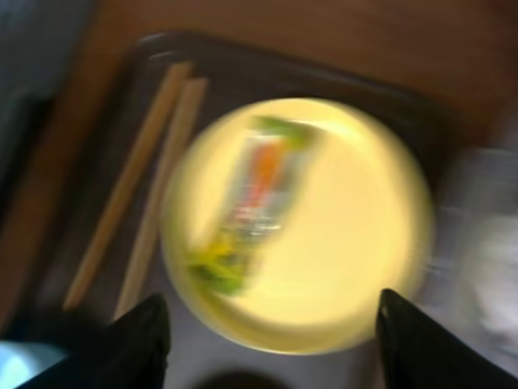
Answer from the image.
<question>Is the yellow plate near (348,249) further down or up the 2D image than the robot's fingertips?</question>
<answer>Up.</answer>
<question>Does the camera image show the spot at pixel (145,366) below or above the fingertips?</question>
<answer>Below.</answer>
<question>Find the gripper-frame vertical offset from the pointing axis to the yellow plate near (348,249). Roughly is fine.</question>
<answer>Down by 3 inches.</answer>
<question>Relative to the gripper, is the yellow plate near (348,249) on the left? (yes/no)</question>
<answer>No.</answer>
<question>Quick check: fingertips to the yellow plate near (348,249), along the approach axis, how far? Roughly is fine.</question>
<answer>6 inches.</answer>
